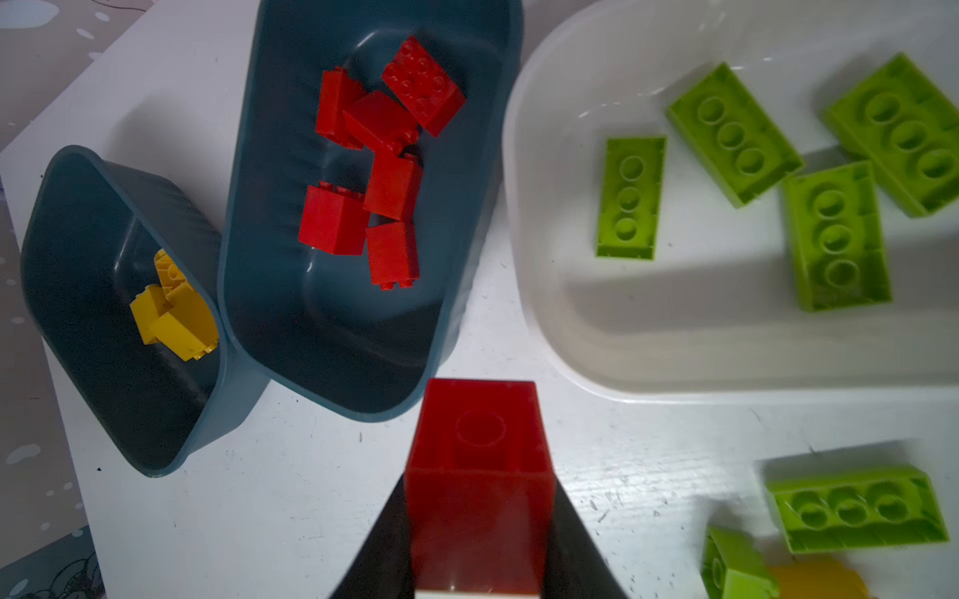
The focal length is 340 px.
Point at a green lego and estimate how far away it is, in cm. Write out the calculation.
Position in the image: (837, 246)
Edges: (825, 170), (846, 306)
Apparent size = √((846 - 825)² + (306 - 170)²) = 138 px
Physical size ≈ 6.4 cm
Distance = focal length · physical size / apparent size = 340 · 6.4 / 138 = 15.8 cm
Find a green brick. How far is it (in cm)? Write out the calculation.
Position in the image: (744, 150)
Edges: (693, 87), (771, 187)
Apparent size = √((771 - 693)² + (187 - 87)²) = 127 px
Physical size ≈ 6.3 cm
Distance = focal length · physical size / apparent size = 340 · 6.3 / 127 = 16.9 cm
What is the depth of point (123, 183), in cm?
25.5
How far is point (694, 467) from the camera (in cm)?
20.0
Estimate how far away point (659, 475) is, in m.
0.206
